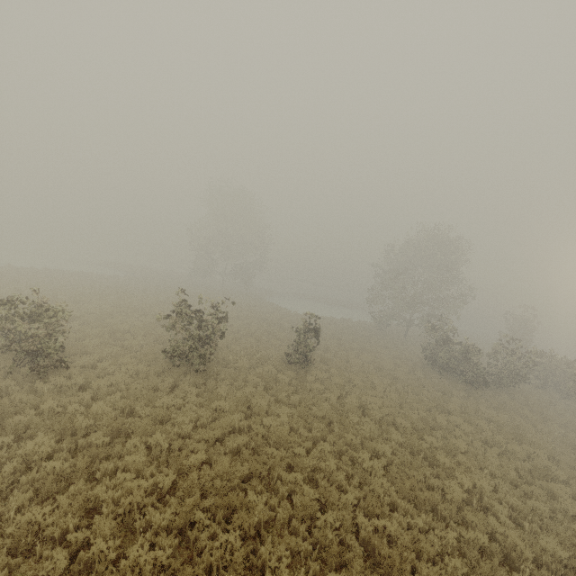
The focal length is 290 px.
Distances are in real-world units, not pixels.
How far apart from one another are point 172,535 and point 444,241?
3335cm

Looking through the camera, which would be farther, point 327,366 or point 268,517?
point 327,366

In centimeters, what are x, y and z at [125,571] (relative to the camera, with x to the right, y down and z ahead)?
(-285, 498, 505)

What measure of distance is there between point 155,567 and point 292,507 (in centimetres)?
350

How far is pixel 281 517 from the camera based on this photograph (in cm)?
693

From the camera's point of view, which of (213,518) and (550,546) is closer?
(213,518)

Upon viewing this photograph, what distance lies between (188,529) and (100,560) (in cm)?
165

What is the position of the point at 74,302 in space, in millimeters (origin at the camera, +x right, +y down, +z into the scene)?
(-16003, 1112, 21562)

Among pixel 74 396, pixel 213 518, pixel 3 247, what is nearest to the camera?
pixel 213 518

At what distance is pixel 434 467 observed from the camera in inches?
398

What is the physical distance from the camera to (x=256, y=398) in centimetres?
1170

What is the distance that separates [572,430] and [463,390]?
18.4 ft

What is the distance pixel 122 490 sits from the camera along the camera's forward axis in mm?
6559

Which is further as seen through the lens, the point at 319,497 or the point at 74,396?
the point at 74,396

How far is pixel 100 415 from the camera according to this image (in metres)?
8.97

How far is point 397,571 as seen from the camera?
6.09 m

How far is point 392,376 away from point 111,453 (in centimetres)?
1635

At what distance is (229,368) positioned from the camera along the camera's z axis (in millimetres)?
15562

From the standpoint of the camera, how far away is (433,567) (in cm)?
615

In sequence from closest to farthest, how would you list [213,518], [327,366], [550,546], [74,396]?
1. [213,518]
2. [550,546]
3. [74,396]
4. [327,366]
